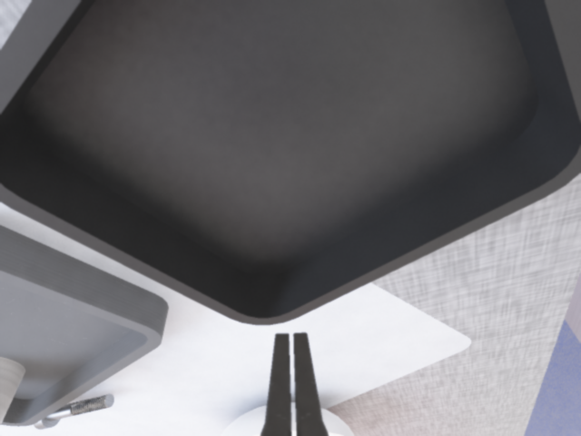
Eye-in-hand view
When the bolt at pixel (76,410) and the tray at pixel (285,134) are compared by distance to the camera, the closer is the tray.
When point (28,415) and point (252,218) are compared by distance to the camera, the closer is point (252,218).
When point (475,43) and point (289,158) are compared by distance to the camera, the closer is point (475,43).
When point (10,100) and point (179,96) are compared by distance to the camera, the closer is point (10,100).
